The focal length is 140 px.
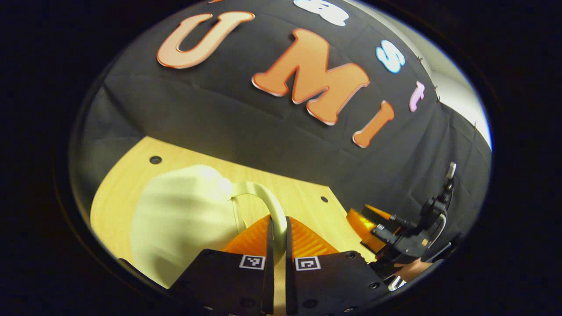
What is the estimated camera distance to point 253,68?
0.350 meters

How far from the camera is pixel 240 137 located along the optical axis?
1.786 ft

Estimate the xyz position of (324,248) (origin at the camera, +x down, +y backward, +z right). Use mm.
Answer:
(73, -80, 32)

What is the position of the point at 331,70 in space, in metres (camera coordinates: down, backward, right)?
(-0.361, -0.376, 0.181)

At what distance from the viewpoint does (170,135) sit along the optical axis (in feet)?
1.546

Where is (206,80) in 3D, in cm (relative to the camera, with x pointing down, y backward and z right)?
(-30.7, -34.7, -24.9)

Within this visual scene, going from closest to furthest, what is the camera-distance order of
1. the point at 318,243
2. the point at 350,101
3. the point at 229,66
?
the point at 318,243, the point at 229,66, the point at 350,101

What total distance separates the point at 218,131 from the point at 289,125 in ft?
0.916

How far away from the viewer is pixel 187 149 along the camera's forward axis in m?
0.538

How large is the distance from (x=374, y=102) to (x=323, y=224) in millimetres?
664

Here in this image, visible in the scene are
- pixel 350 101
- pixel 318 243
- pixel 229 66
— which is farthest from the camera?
pixel 350 101

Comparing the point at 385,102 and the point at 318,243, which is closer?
the point at 318,243

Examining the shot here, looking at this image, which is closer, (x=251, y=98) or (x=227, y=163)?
(x=251, y=98)

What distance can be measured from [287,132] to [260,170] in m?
0.254

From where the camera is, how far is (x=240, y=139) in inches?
21.67

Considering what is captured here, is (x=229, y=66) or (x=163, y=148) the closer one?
(x=229, y=66)

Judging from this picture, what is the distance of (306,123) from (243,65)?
0.341m

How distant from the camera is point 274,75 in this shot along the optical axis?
14.90 inches

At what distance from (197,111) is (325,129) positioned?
513 millimetres

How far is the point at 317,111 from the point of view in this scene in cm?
49.3

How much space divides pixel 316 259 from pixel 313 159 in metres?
0.600

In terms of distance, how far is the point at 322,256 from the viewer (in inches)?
2.57

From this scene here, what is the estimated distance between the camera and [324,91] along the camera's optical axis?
0.436 m
